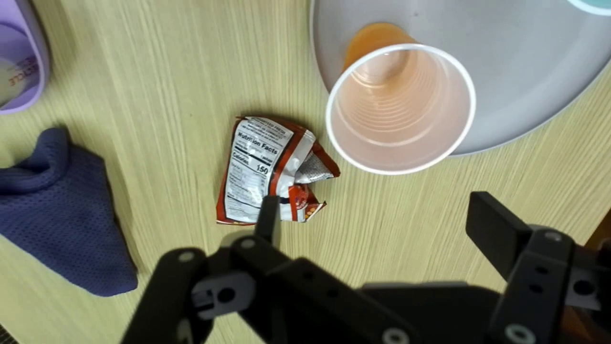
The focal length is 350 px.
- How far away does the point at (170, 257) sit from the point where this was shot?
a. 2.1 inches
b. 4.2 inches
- b
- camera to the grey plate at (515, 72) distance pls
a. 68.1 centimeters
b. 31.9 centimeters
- b
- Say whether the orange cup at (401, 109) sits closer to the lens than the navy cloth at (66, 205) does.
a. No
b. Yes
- b
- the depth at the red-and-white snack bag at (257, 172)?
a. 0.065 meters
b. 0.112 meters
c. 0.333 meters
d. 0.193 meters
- c
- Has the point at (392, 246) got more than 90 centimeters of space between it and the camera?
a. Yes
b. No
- b
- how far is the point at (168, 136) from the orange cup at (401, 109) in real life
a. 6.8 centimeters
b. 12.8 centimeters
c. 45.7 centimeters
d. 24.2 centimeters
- d
